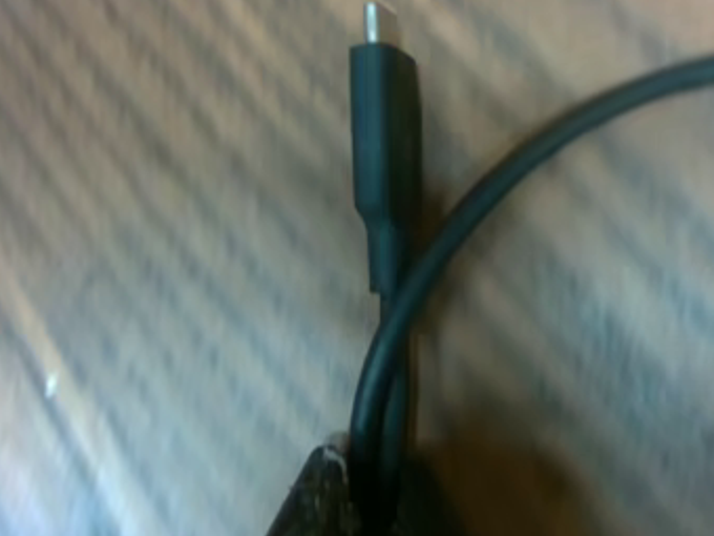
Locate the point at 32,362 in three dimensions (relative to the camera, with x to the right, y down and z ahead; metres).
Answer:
(-0.050, 0.015, 0.109)

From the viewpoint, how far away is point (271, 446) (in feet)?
0.341

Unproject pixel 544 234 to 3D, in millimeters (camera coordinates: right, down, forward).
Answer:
(28, -5, 100)

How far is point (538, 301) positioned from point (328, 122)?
42 mm

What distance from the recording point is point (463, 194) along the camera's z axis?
102 mm

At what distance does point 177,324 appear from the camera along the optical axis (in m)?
0.106

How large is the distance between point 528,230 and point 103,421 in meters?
0.071

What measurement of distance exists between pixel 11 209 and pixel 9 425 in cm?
3.4

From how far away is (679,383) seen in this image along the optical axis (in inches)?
3.83

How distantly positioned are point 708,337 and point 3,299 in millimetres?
108

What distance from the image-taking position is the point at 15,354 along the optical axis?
109 millimetres

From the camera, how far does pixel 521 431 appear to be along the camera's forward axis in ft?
0.327

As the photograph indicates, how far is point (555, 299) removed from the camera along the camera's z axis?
0.100 metres

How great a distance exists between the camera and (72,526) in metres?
0.107

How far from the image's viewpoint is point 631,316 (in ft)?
0.323

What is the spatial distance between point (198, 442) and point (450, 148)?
5.9 centimetres

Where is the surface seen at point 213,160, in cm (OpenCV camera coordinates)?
(-2.2, -1.7, 10.7)
